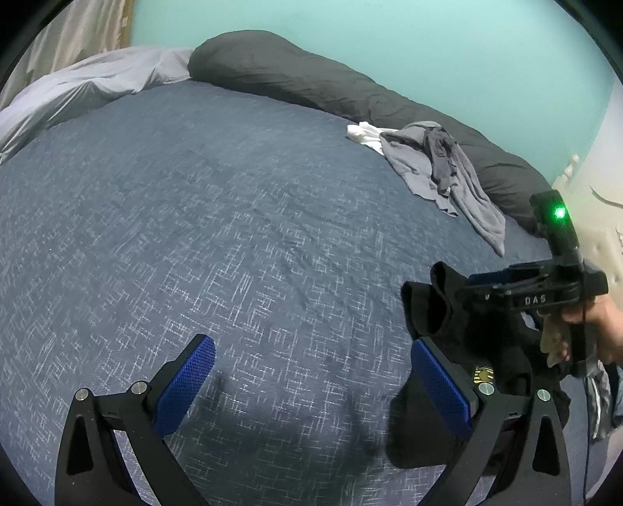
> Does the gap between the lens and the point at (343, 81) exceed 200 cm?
no
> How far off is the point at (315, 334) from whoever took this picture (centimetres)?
about 20.5 cm
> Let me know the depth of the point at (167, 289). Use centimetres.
about 17.9 cm
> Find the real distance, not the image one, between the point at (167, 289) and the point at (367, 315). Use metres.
about 0.192 m
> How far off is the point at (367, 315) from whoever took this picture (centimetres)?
about 23.5 cm
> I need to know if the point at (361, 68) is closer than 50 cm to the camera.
no
